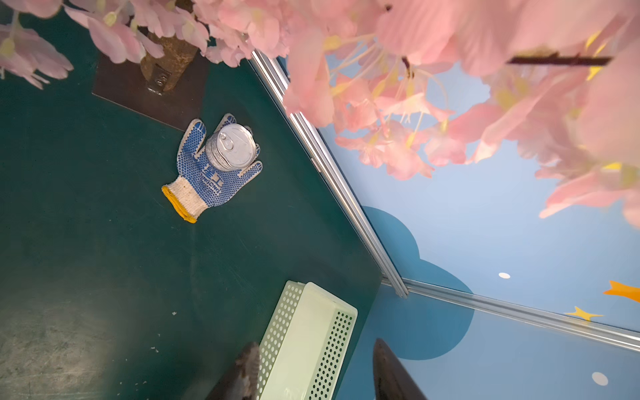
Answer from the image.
Tell me how far into the scene the point at <486, 229> sits, measured from the camera. In metres, please.
Answer: 0.514 m
Say the depth of the point at <213, 150>. In metres, please.
Answer: 0.398 m
Is the point at <363, 348> more distant from the camera than 0.5 m?
Answer: yes
Which is nearer to the camera, would you say: the point at <130, 106> or the point at <297, 177>?
Answer: the point at <130, 106>
Say whether the point at <558, 283> is located less than 0.2 m from the camera that shot this.
Answer: no
From the camera, how far is the point at <551, 329> (metres)?
Answer: 0.602 m
